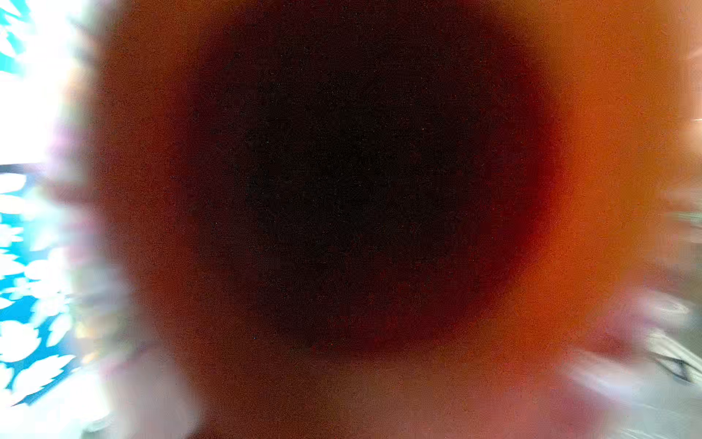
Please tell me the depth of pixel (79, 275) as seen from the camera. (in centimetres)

Maybe 10.8 centimetres.

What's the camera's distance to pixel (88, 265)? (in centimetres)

Roughly 10.2 centimetres.

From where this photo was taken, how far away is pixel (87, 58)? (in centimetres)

8.7 centimetres from the camera.

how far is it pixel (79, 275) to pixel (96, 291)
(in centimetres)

Best guess: 2.0 centimetres.

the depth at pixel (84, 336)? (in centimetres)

Around 11.2 centimetres.

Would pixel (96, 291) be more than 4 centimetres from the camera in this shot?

yep

